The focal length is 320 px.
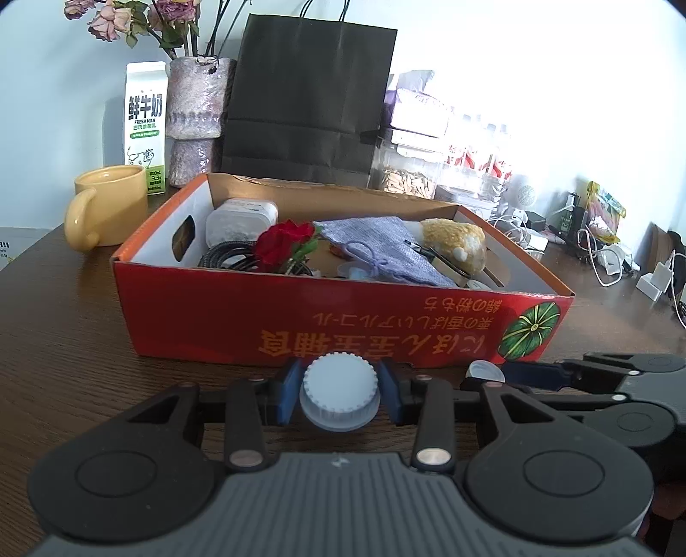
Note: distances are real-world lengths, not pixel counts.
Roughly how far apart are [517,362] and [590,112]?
0.815 meters

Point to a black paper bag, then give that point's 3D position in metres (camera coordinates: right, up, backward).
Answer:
[309, 99], at (-0.051, 0.303, -0.456)

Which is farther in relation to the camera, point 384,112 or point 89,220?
point 384,112

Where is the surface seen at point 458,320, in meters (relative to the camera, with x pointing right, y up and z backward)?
(0.075, -0.022, -0.194)

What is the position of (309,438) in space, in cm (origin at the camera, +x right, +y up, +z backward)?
(-1.7, -8.3, -15.9)

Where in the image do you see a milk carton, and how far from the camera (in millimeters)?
(146,129), 398 millimeters

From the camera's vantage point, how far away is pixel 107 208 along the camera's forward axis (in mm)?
271

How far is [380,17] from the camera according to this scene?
1.497ft

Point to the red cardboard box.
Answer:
(300, 321)

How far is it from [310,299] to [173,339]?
0.295 ft

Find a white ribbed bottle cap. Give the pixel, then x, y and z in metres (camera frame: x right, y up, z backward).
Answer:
[340,396], at (0.000, -0.045, -0.125)

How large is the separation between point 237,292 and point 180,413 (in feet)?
0.302

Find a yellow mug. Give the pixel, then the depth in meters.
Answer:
(109, 206), 0.273 meters

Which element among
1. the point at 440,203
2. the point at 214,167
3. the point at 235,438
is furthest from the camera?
the point at 214,167

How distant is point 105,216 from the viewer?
274 millimetres

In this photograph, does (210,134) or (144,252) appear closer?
(144,252)

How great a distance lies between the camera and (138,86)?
351 mm

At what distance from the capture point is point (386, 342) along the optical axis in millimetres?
196

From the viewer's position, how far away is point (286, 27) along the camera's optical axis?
0.394 m

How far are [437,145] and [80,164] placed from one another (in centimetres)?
79.4

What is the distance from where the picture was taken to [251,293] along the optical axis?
161mm

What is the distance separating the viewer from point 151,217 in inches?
7.75
